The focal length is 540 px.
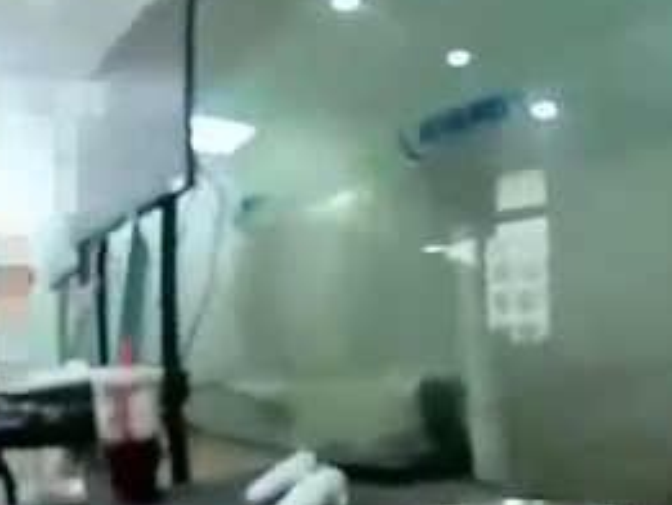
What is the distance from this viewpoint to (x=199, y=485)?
74.6cm

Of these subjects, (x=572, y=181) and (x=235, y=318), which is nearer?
(x=572, y=181)

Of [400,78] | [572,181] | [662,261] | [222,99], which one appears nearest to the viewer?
[662,261]

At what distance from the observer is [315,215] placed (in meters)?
1.102

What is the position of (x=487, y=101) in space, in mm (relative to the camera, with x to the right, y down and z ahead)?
(217, -234, 773)

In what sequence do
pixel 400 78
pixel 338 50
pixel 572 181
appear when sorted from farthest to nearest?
pixel 338 50 → pixel 400 78 → pixel 572 181

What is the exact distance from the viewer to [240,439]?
4.242 feet

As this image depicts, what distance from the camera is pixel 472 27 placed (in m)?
0.807

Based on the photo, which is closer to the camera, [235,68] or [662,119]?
[662,119]

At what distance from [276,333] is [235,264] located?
0.869 ft

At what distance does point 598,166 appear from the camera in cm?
62.4

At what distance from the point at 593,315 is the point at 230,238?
99.1cm

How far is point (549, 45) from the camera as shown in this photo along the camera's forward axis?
2.264 ft

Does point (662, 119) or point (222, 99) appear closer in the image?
point (662, 119)

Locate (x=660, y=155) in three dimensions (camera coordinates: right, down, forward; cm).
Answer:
(37.3, -13.5, 55.6)

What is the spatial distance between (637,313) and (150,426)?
0.632 meters

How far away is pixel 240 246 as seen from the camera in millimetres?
1356

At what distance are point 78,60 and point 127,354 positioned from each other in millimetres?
2280

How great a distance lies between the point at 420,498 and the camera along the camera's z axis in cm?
62.5

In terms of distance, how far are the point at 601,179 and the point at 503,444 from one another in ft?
1.301

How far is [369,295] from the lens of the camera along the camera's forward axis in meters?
0.956

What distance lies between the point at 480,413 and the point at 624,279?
0.301 m

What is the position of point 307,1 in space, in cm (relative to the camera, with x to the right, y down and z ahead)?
(-8.2, -61.1, 120.9)
